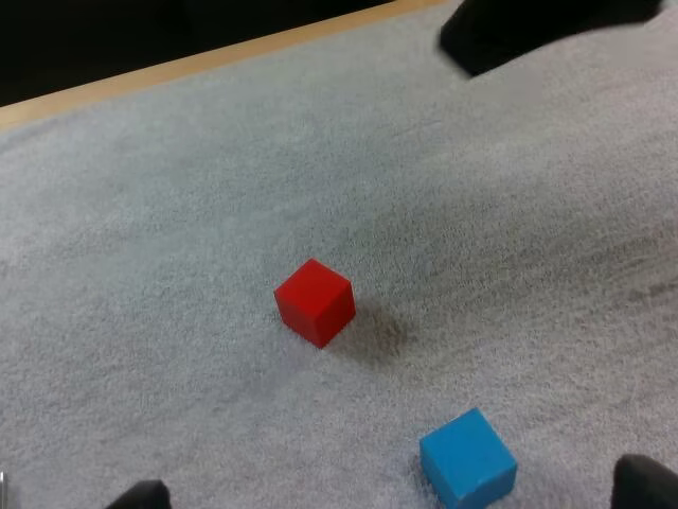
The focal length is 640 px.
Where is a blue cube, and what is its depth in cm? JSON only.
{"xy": [466, 462], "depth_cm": 33.2}
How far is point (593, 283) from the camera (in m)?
0.431
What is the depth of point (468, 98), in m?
0.541
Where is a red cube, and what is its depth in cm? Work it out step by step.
Pixel: (315, 302)
Endpoints: (290, 275), (342, 328)
Size in pixels = sqrt((342 - 290)**2 + (328 - 275)**2) = 74 px
Actual size ~ 4.9 cm
Distance = focal length * actual size / size in pixels = 640 * 4.9 / 74 = 42.4 cm
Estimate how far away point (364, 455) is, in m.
0.380
